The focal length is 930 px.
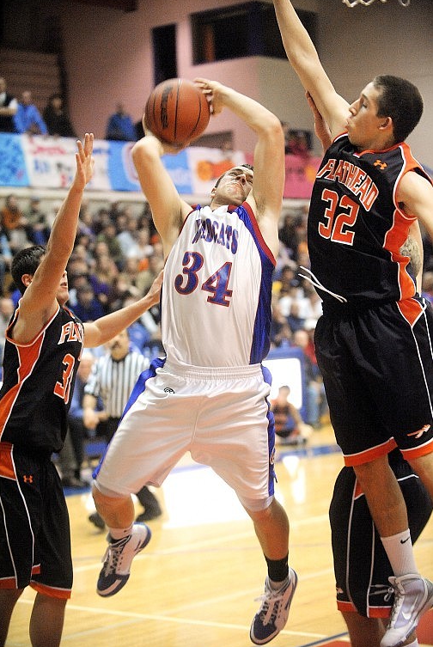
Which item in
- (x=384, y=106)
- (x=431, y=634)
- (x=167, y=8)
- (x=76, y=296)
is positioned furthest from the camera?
(x=167, y=8)

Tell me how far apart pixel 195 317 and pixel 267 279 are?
1.35ft

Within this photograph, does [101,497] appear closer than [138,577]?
Yes

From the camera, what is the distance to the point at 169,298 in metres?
4.23

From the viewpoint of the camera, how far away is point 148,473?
4141 mm

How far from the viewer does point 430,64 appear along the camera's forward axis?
14703 mm

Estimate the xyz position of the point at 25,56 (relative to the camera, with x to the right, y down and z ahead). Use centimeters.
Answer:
(-440, -615, 2142)

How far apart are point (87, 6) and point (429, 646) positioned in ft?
65.5

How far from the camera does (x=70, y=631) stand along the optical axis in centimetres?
550

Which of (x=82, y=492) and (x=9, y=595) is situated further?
(x=82, y=492)

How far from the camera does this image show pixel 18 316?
4227 mm

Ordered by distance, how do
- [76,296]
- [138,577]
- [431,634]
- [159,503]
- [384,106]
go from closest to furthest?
[384,106] → [431,634] → [138,577] → [159,503] → [76,296]

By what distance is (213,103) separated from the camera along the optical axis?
4.41 metres

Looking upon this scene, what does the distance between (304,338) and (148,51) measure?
9.51 m

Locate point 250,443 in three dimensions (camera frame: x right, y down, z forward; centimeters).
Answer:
(15, 54, 414)

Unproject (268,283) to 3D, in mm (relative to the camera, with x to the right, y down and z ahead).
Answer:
(241, -188, 4324)

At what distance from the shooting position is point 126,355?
361 inches

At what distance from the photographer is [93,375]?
371 inches

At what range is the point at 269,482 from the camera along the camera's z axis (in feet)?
14.1

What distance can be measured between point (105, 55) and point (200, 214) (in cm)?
1856

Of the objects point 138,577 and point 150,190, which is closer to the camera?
point 150,190

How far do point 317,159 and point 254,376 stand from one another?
50.4 feet

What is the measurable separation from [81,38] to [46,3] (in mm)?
1290
